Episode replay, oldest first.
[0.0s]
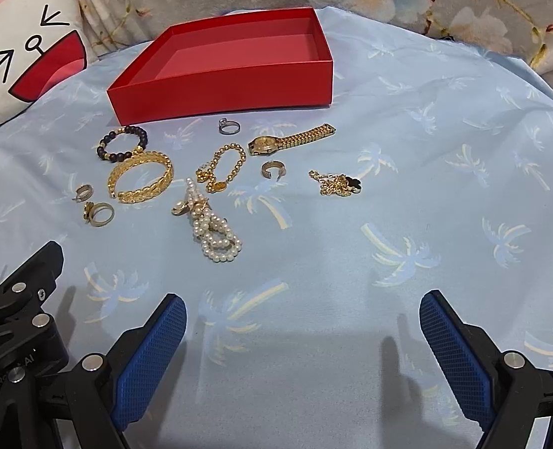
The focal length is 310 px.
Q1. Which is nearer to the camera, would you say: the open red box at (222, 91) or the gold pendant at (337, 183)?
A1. the gold pendant

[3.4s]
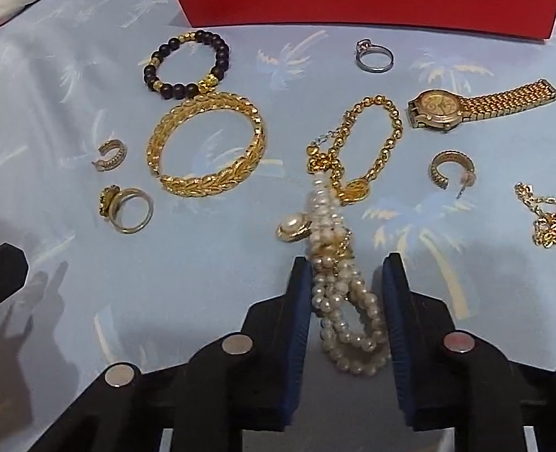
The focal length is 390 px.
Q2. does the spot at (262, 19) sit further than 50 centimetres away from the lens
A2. nope

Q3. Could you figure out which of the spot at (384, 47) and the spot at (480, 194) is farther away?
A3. the spot at (384, 47)

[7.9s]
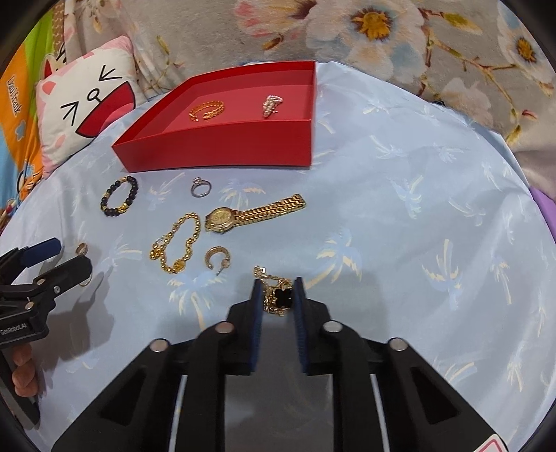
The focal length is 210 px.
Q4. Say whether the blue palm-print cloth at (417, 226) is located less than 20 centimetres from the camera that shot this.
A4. yep

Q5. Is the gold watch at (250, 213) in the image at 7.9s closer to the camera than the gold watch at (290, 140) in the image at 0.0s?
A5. yep

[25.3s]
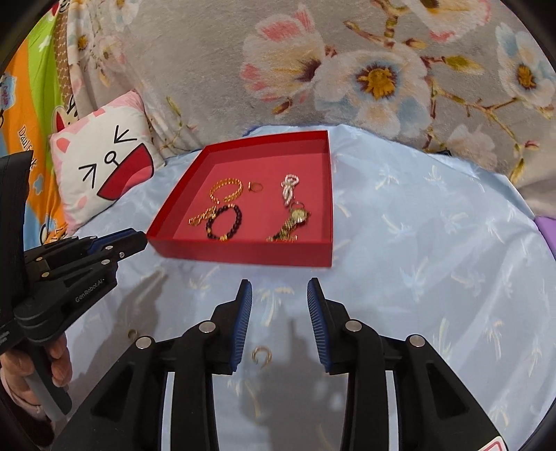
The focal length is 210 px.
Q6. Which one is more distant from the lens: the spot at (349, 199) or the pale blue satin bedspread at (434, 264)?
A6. the spot at (349, 199)

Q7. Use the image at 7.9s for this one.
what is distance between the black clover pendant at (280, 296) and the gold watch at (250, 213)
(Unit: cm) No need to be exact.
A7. 7 centimetres

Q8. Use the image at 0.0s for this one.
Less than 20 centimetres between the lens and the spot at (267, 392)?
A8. yep

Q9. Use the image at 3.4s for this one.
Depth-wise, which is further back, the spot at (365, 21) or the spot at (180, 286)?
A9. the spot at (365, 21)

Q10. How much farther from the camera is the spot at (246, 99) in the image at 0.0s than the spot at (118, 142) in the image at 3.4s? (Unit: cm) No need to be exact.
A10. 10 centimetres

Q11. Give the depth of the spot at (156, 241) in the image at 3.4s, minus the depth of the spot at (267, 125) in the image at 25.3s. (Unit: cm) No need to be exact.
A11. -28 centimetres

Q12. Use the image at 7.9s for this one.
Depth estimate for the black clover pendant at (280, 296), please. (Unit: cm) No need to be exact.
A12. 12 centimetres

